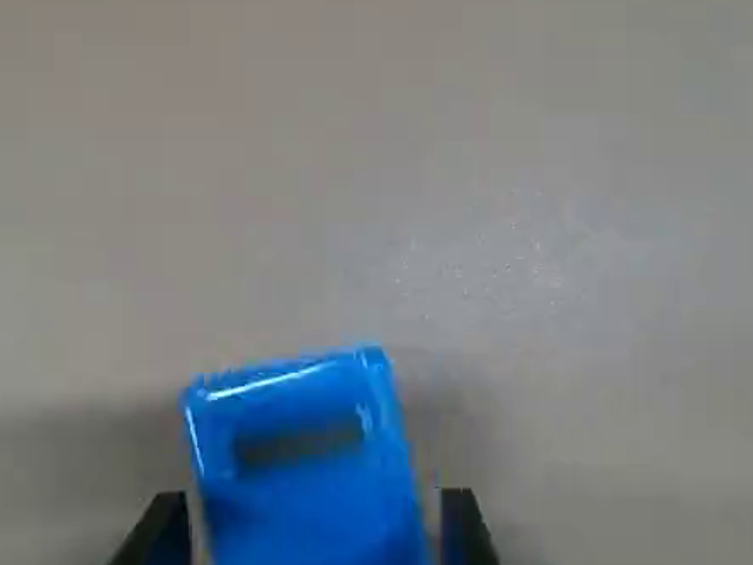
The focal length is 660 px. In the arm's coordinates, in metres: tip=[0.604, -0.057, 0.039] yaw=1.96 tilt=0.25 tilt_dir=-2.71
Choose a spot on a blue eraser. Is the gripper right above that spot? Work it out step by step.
Blue eraser: at (310, 501)
Where the gripper would land: (319, 511)
Gap right in the picture ≈ -0.002 m
Gap up in the picture ≈ 0.003 m
Picture right, in the arm's axes = (cos(yaw), sin(yaw)) = (cos(1.96), sin(1.96)) = (-0.379, 0.925)
Picture up, in the arm's axes = (-sin(yaw), cos(yaw)) = (-0.925, -0.379)
Move = gap right · picture right + gap up · picture up = -0.002 · (-0.379, 0.925) + 0.003 · (-0.925, -0.379) = (-0.002, -0.003) m
New position = tip + move = (0.604, -0.057) + (-0.002, -0.003) = (0.602, -0.060) m
Distance to move = √((-0.002)² + (-0.003)²) = 0.004 m
Lined up (within 0.02 m)? 0.004 < 0.02, so yes
